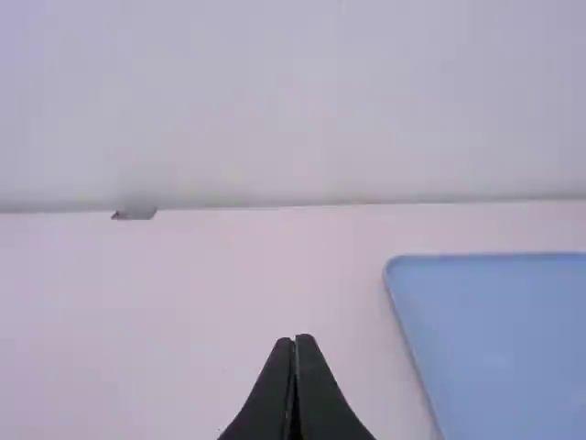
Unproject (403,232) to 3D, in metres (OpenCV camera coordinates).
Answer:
(0.156, 0.012, 0.512)

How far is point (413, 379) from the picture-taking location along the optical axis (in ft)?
1.02

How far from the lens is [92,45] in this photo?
1.587ft

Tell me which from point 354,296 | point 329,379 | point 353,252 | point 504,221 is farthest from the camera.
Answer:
point 504,221

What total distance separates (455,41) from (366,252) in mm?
313

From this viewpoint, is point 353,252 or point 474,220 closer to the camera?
point 353,252

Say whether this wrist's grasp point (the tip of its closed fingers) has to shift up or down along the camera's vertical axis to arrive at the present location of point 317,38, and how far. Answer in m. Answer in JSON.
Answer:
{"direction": "up", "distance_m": 0.285}

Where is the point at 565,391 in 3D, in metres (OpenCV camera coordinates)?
(0.225, 0.139, 0.296)

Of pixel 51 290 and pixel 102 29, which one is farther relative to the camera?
pixel 102 29

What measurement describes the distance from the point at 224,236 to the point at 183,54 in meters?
0.26

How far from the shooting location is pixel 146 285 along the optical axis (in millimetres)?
412

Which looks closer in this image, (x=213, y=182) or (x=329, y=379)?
(x=329, y=379)

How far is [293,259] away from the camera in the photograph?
45.6 centimetres

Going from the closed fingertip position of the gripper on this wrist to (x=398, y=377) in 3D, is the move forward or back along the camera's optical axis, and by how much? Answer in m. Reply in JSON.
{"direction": "forward", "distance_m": 0.218}

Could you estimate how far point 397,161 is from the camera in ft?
1.87

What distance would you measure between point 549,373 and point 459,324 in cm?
8.0

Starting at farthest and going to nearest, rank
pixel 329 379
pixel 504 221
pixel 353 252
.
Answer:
pixel 504 221
pixel 353 252
pixel 329 379

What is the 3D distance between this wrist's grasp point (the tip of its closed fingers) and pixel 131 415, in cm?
25.5

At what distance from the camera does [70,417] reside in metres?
0.28

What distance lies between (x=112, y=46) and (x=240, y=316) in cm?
40.5

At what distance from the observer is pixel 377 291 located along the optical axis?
1.334ft

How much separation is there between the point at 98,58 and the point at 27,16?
0.09 m

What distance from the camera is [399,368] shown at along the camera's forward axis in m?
0.32

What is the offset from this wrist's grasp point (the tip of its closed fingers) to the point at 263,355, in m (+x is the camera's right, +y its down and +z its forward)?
(-0.029, 0.086, 0.237)

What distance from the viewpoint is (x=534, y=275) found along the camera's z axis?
1.387ft

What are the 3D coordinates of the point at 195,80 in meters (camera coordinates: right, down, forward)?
(-0.140, -0.204, 0.507)

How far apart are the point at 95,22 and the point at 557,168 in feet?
2.37
